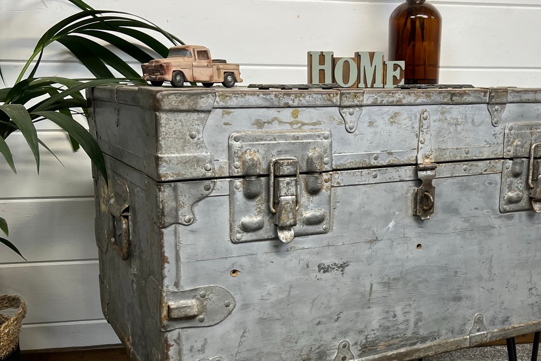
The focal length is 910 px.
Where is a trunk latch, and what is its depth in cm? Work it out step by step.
Location: (279, 184)
Endpoints: (257, 239), (301, 130)
Size in pixels = sqrt((301 - 257)^2 + (239 - 130)^2) = 118 px
Physical size ≈ 15.5 cm
Distance = focal length * physical size / size in pixels = 910 * 15.5 / 118 = 119.5 cm
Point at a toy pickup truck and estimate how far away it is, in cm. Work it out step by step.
Location: (190, 68)
Endpoints: (141, 66), (239, 71)
Size in pixels = sqrt((239 - 141)^2 + (71 - 66)^2) = 98 px
Physical size ≈ 13.6 cm
Distance = focal length * physical size / size in pixels = 910 * 13.6 / 98 = 126.3 cm
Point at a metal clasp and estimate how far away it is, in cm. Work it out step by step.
Location: (425, 170)
Endpoints: (424, 218), (425, 108)
Size in pixels = sqrt((425 - 424)^2 + (218 - 108)^2) = 110 px
Physical size ≈ 15.7 cm
Distance = focal length * physical size / size in pixels = 910 * 15.7 / 110 = 129.9 cm
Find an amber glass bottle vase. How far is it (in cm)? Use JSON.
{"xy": [416, 36], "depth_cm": 166.4}
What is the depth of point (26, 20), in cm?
166.0
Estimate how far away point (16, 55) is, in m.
1.669
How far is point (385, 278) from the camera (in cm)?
131.1
